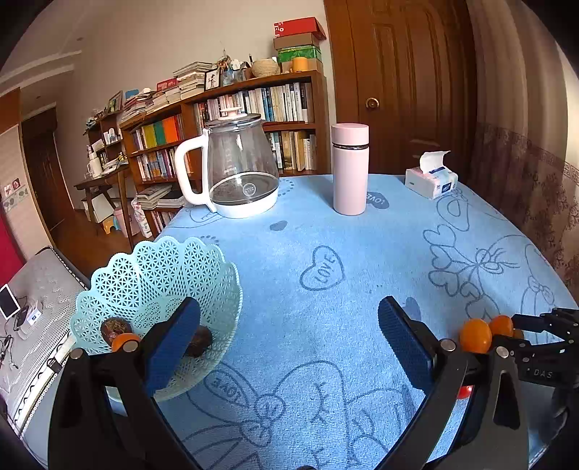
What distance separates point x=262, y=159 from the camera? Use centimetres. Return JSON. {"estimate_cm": 40.0}
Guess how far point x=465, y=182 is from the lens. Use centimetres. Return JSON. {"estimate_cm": 94.0}
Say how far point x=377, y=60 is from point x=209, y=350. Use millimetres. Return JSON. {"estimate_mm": 1329}
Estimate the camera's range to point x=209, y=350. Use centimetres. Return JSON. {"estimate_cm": 17.8}
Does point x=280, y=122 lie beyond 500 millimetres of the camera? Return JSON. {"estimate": true}
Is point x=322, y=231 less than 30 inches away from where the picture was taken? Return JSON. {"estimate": true}
